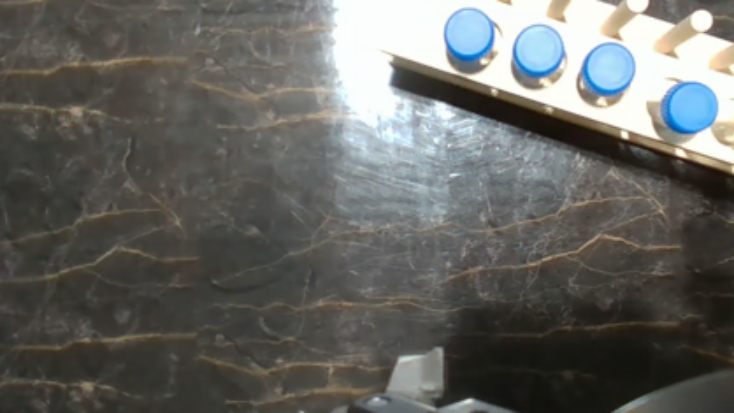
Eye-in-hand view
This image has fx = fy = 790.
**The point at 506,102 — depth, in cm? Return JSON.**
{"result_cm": 41.5}

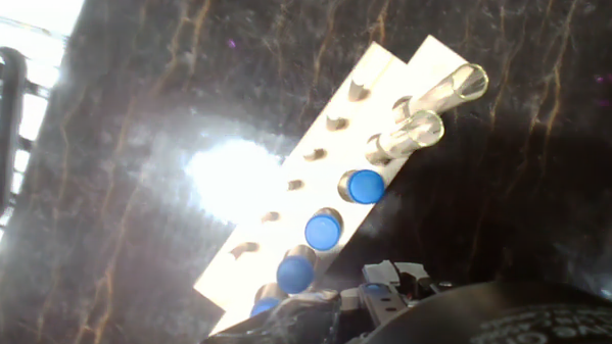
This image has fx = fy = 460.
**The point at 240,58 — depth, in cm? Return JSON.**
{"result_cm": 37.3}

